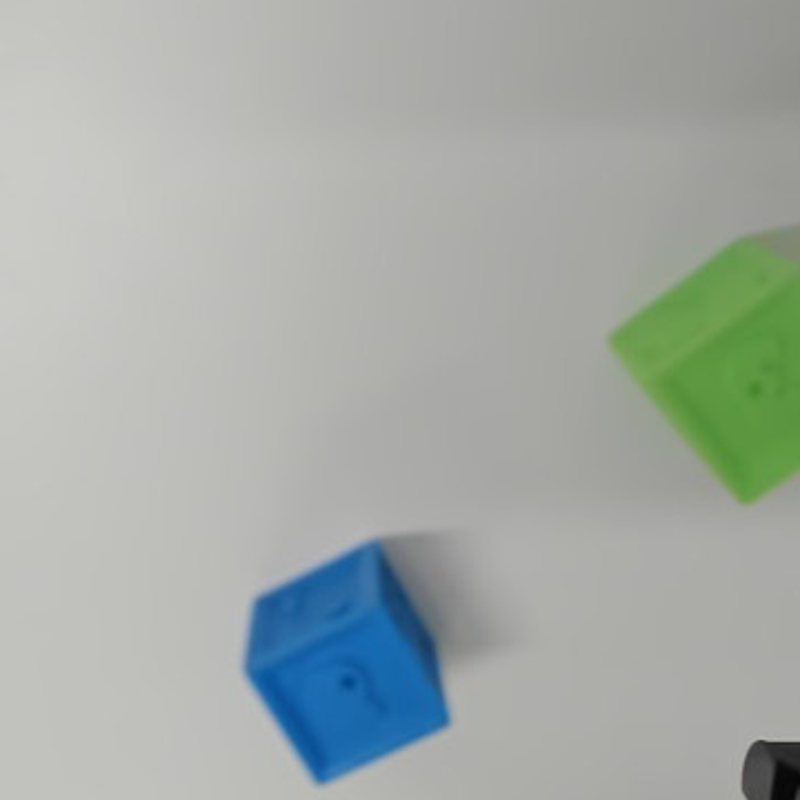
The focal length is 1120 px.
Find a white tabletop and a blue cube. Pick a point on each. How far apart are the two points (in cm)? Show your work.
White tabletop: at (34, 265), depth ≈ 38.7 cm
Blue cube: at (345, 661), depth ≈ 38.0 cm
Offset in the image plane ≈ 17.2 cm
Depth offset = 38.7 - 38.0 = 0.7 cm
Straight-line distance = √(offset in the image plane² + depth offset²) = √(17.2² + 0.7²) = 17.2 cm
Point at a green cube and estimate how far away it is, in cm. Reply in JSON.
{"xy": [752, 367], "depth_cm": 34.1}
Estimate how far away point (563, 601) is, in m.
0.42
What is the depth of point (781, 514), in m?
0.41
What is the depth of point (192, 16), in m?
0.36
